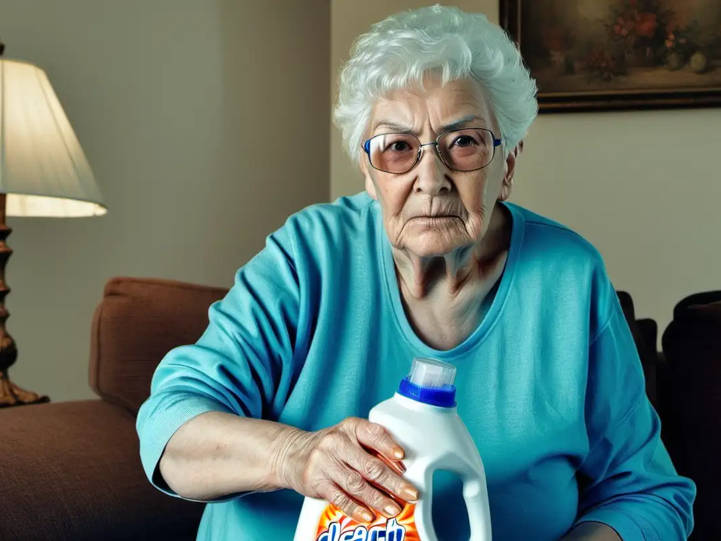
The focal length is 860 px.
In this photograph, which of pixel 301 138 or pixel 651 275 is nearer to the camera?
pixel 651 275

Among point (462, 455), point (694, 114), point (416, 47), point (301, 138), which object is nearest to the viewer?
point (462, 455)

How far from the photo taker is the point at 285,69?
2.72 meters

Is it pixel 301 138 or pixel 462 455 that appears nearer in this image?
pixel 462 455

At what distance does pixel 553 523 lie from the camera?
3.22 ft

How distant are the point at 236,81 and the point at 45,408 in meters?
1.45

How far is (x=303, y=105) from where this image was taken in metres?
2.75

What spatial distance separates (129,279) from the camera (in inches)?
58.2

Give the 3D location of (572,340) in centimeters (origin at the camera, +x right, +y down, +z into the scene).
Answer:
(25, 8, 101)

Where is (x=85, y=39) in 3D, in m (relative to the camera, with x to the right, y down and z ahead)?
(-0.75, -0.63, 2.34)

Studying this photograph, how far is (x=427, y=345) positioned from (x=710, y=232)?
1.30 m

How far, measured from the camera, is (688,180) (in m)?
2.06

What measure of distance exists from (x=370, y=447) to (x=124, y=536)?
2.15 ft

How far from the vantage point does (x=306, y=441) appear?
31.0 inches

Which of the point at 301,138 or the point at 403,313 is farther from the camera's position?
the point at 301,138

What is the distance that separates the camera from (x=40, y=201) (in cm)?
199

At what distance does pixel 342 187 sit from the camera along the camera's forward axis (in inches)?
88.8

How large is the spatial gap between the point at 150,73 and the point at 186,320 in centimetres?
122

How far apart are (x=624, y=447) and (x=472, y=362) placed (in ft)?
0.73

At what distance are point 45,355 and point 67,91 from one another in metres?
0.72

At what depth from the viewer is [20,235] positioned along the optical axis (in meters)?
2.28

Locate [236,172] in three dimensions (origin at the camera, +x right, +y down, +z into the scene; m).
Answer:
(-0.38, -0.30, 2.62)

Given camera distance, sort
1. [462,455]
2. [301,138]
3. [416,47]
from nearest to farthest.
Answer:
[462,455] → [416,47] → [301,138]
